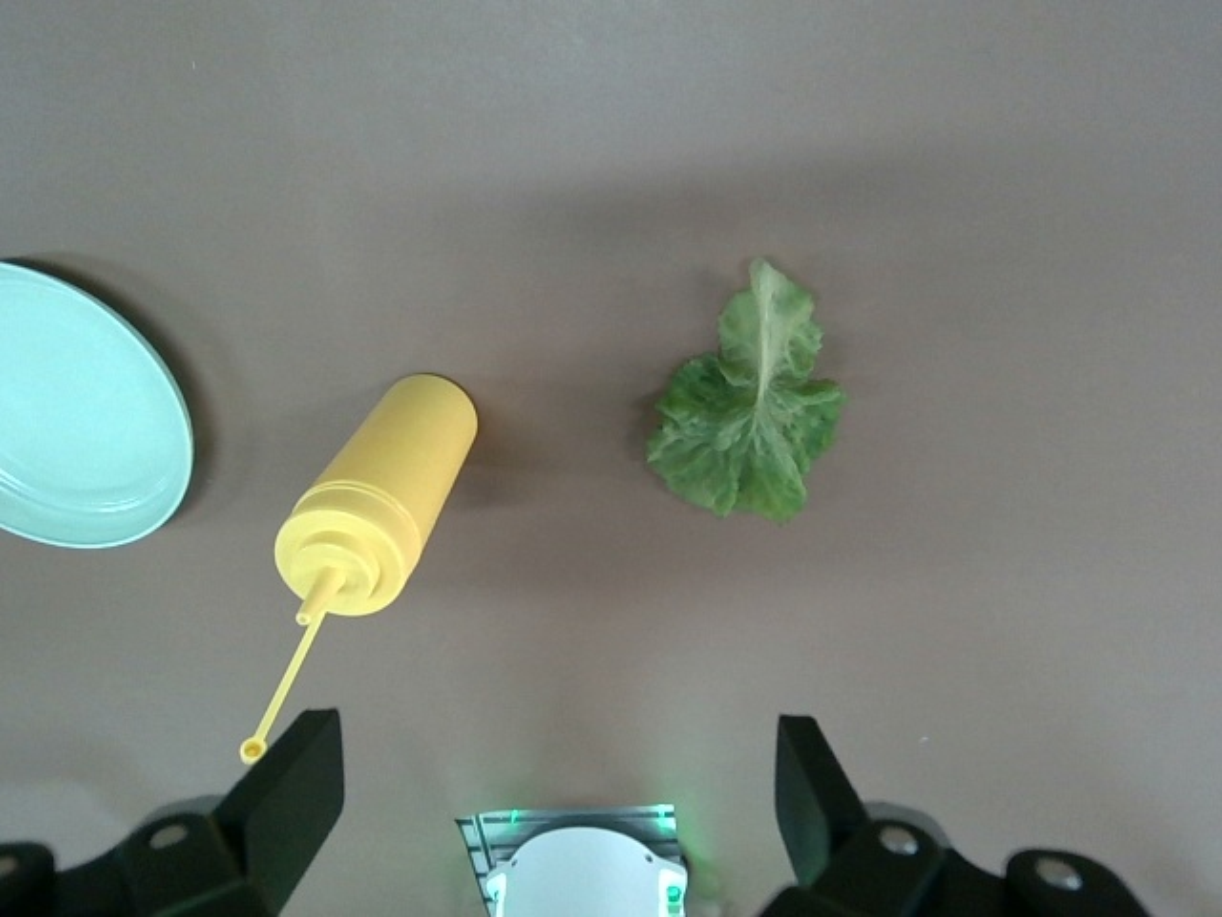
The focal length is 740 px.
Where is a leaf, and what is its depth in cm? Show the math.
Location: (749, 419)
Endpoints: (702, 504), (813, 308)
Apparent size = √((813 - 702)² + (504 - 308)²) = 225 px
True size ≈ 14.4 cm
Distance = focal length · true size / apparent size = 740 · 14.4 / 225 = 47.4 cm
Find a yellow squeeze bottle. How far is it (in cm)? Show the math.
Location: (350, 543)
Endpoints: (281, 527), (390, 600)
Apparent size = √((390 - 281)² + (600 - 527)²) = 131 px
True size ≈ 5.9 cm
Distance = focal length · true size / apparent size = 740 · 5.9 / 131 = 33.3 cm
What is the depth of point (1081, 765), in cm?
61.4
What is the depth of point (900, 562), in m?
0.523
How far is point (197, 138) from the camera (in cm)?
40.8
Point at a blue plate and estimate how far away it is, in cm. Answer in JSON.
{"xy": [96, 425], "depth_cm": 48.8}
